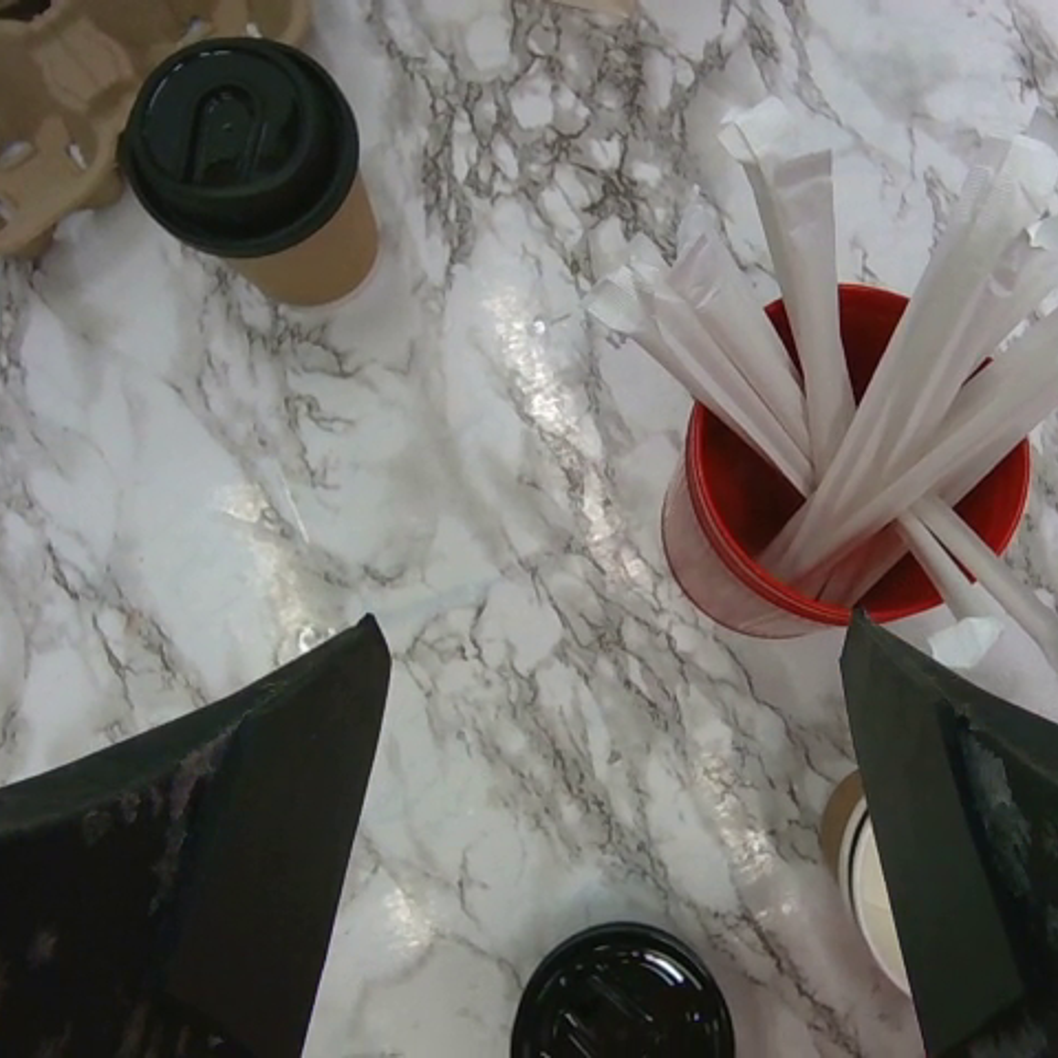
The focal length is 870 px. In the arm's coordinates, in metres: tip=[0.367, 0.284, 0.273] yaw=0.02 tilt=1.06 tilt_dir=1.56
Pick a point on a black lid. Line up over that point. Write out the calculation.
Black lid: pixel (620, 990)
Where the gripper would land: (601, 683)
Gap right in the image ≈ 0.008 m
Gap up in the image ≈ -0.124 m
Image right, in the arm's axes = (cos(yaw), sin(yaw)) = (cos(0.02), sin(0.02)) = (1.000, 0.020)
Image up, in the arm's axes = (-sin(yaw), cos(yaw)) = (-0.020, 1.000)
Move = gap right × image right + gap up × image up = 0.008 × (1.000, 0.020) + (-0.124) × (-0.020, 1.000) = (0.010, -0.124) m
Target = tip + move = (0.367, 0.284) + (0.010, -0.124) = (0.377, 0.160) m
Distance to move = √(0.010² + (-0.124)²) = 0.124 m
Lined up before the move (within 0.02 m)? 0.124 ≥ 0.02, so no
